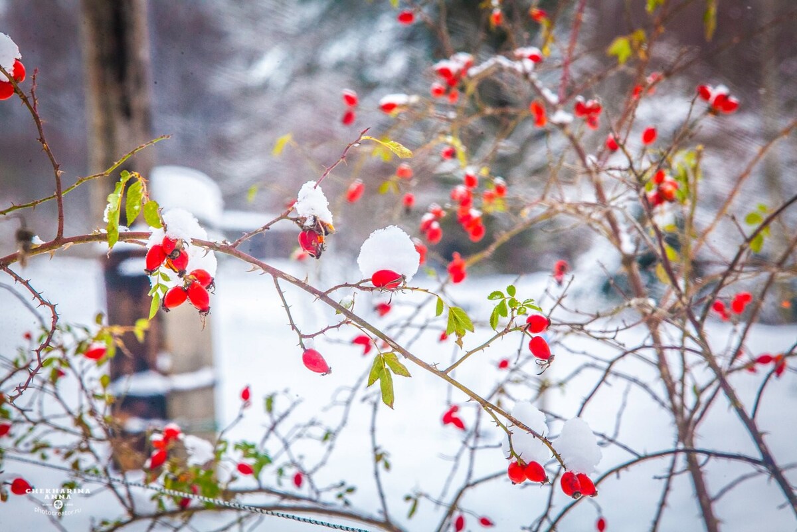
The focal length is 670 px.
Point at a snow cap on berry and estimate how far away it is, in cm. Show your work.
Pixel: (389, 253)
Opposite edges: (359, 253), (420, 255)
Apparent size = √((420 - 359)² + (255 - 253)²) = 61 px
Physical size ≈ 3.8 cm
Depth = focal length × physical size / apparent size = 670 × 3.8 / 61 = 41.7 cm
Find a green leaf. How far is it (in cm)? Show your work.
Pixel: (392, 147)
Opposite edges: (365, 135), (411, 155)
Apparent size = √((411 - 365)² + (155 - 135)²) = 50 px
Physical size ≈ 3.3 cm
Depth = focal length × physical size / apparent size = 670 × 3.3 / 50 = 44.2 cm
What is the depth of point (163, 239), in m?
0.396
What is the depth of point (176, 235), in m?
0.396
